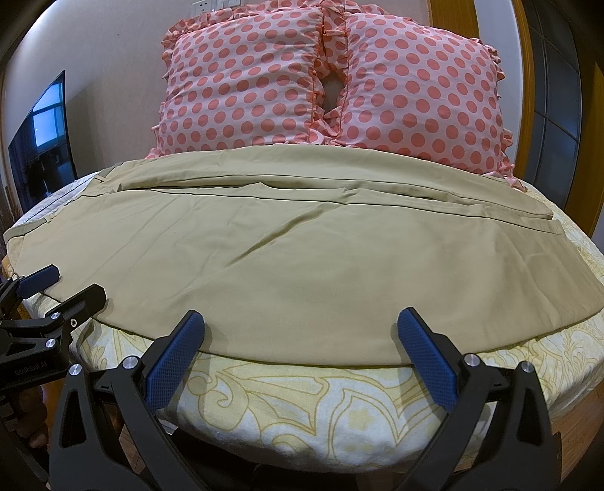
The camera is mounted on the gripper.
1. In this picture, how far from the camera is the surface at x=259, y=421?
Around 0.075 meters.
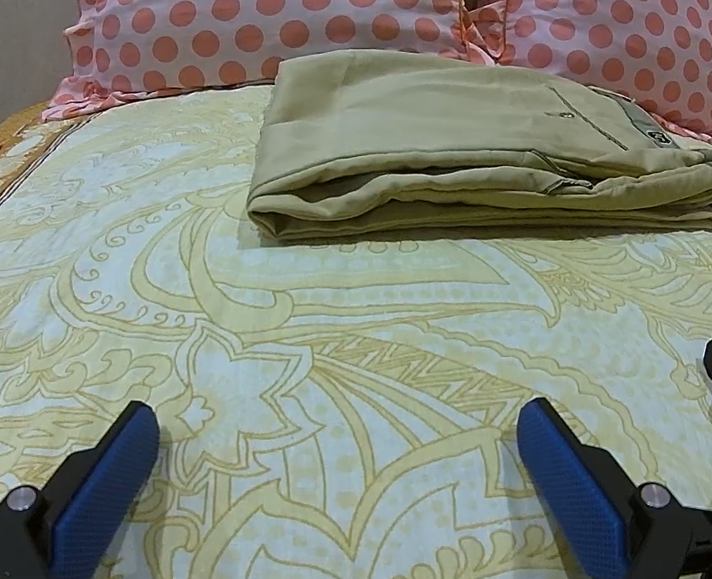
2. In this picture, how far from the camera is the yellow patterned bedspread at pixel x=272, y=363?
Around 0.135 meters.
